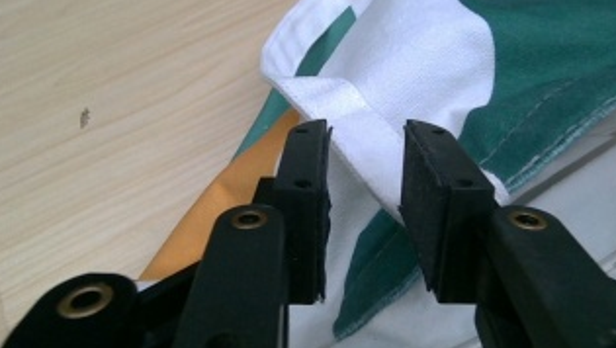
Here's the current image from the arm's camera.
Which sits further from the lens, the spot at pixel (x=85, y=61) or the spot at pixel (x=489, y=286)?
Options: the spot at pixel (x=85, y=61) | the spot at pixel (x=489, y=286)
the spot at pixel (x=85, y=61)
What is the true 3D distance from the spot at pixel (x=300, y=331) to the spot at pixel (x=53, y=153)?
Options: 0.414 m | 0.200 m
0.200 m
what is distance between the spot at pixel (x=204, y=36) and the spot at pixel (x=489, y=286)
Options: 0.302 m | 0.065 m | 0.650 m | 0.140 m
0.302 m
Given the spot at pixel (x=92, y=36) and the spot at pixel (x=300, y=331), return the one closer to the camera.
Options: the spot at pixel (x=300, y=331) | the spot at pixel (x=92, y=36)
the spot at pixel (x=300, y=331)
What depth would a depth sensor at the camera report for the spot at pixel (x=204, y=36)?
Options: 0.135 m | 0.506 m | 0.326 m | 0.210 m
0.326 m
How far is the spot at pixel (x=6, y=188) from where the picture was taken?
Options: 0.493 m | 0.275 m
0.275 m
